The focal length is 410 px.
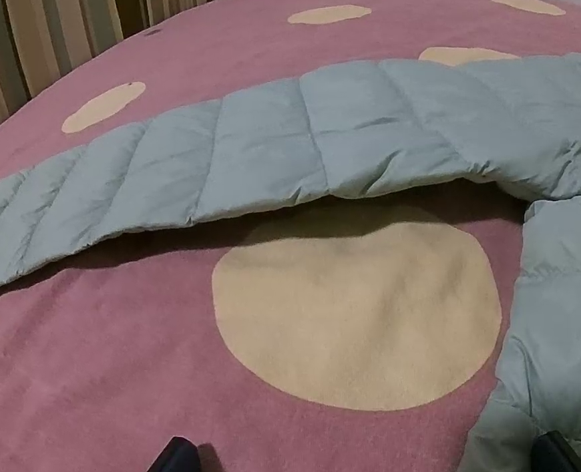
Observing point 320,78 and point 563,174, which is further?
point 320,78

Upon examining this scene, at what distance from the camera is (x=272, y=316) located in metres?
0.138

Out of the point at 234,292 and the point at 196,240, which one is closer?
the point at 234,292

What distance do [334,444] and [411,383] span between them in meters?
0.028

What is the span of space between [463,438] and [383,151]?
0.370 ft

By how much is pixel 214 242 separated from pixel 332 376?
8.2 centimetres

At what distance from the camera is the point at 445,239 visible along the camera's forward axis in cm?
15.1

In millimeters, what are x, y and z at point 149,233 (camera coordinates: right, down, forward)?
(-66, -3, 186)

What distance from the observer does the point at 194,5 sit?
831mm

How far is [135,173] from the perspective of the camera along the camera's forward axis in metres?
0.211

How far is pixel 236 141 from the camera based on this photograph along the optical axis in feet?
0.687

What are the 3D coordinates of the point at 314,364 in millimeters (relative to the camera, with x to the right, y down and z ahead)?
(7, 38, 120)

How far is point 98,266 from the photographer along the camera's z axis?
0.178 metres

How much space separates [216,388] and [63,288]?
0.337ft

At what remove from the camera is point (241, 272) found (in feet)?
0.516

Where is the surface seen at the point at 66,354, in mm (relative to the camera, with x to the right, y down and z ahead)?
(-92, 41, 144)

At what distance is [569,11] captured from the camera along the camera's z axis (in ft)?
1.508

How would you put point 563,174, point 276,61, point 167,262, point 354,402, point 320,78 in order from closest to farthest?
point 354,402 → point 563,174 → point 167,262 → point 320,78 → point 276,61

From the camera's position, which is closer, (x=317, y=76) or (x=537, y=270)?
(x=537, y=270)

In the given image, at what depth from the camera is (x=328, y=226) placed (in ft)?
0.545

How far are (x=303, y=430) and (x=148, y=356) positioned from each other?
6.3cm

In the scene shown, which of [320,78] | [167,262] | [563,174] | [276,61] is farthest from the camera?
[276,61]

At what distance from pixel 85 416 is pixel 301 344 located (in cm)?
8.1
